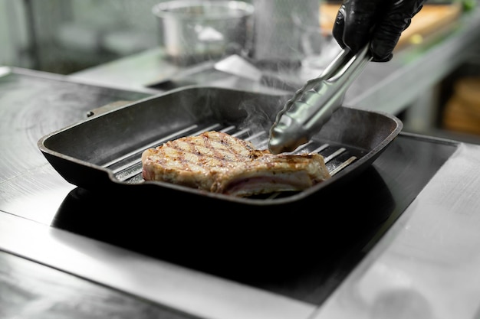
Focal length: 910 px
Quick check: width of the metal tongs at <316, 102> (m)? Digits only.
0.035
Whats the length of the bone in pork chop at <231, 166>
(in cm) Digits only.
16.3
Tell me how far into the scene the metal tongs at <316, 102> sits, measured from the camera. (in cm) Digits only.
79.4
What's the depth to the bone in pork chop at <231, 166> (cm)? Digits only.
79.7
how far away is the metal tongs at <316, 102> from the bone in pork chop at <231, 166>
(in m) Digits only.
0.093
